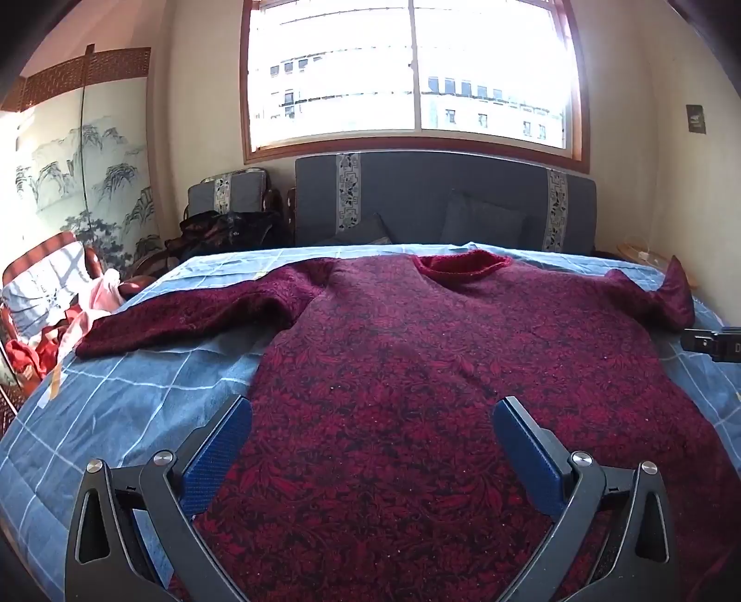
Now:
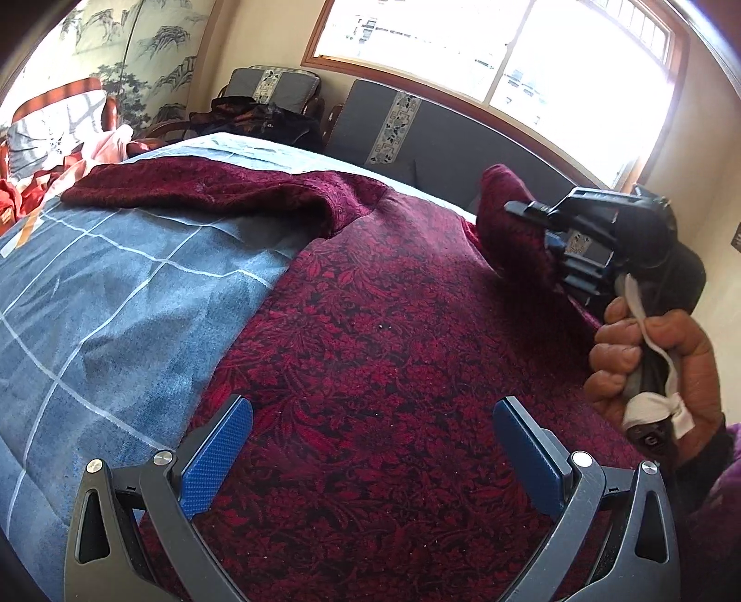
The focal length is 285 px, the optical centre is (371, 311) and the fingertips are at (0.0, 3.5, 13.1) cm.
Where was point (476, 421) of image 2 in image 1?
[428, 440]
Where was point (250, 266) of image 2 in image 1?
[231, 373]
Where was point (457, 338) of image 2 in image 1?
[401, 375]
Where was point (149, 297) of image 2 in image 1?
[165, 416]
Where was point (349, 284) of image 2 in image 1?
[305, 362]
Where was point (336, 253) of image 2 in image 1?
[293, 340]
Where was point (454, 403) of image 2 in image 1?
[402, 431]
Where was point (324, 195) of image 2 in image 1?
[274, 295]
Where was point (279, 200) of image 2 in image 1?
[243, 311]
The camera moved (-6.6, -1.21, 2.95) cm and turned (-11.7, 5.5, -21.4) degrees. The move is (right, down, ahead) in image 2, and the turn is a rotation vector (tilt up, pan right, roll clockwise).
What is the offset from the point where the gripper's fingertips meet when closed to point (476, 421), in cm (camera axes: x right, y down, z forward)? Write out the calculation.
In image 1: (428, 440)
Lens distortion: too large to triangulate
Estimated depth ≈ 14.6 cm
Right of the camera ≈ 6.0 cm
Down from the camera ≈ 6.3 cm
Offset = (right, down, depth) - fingertips = (6.0, 6.3, 14.6) - (0.0, 3.5, 13.1) = (6.0, 2.8, 1.5) cm
Between the fingers? no
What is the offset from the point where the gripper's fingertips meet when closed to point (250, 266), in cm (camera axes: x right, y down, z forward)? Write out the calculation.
In image 1: (231, 373)
Lens distortion: too large to triangulate
Estimated depth ≈ 20.3 cm
Right of the camera ≈ -9.3 cm
Down from the camera ≈ -3.4 cm
Offset = (right, down, depth) - fingertips = (-9.3, -3.4, 20.3) - (0.0, 3.5, 13.1) = (-9.3, -6.9, 7.2) cm
Between the fingers? no
